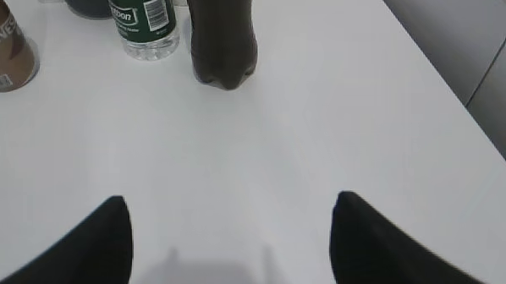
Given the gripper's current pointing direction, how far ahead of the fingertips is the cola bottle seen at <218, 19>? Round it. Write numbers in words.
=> twenty-three centimetres
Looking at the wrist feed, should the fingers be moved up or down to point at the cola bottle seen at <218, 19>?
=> up
